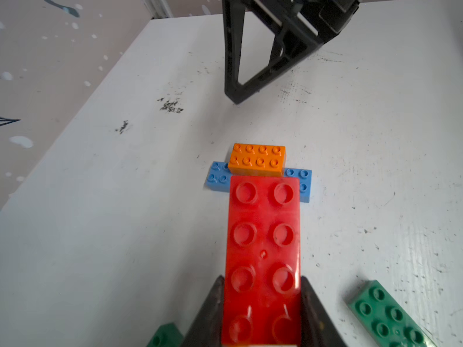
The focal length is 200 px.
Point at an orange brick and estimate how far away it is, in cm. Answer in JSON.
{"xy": [255, 159], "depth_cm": 22.9}
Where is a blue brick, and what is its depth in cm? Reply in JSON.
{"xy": [218, 180], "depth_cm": 24.8}
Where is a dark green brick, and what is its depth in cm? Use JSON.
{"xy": [390, 326], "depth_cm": 15.6}
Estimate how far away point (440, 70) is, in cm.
28.4
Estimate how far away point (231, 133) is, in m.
0.30
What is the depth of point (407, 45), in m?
0.32
